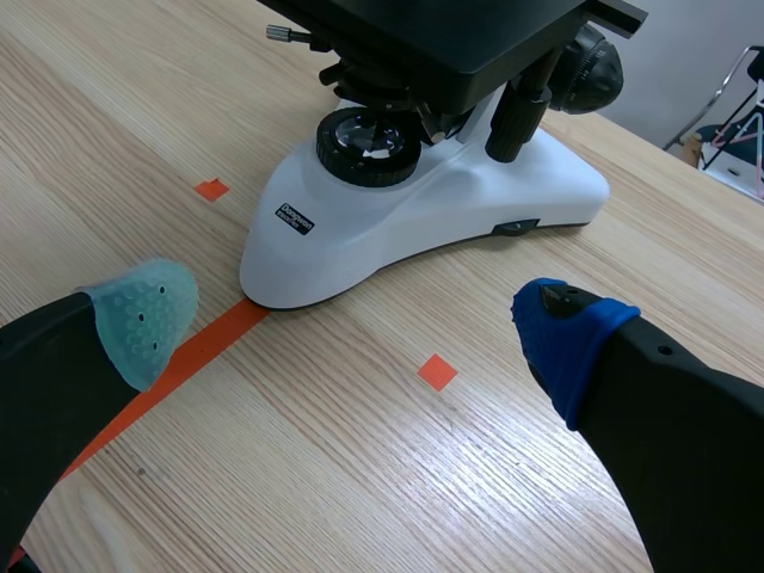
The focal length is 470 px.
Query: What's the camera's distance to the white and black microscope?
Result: The estimated depth of the white and black microscope from the camera is 322 millimetres.
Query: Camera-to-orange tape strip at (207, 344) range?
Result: The orange tape strip at (207, 344) is at a depth of 280 millimetres.
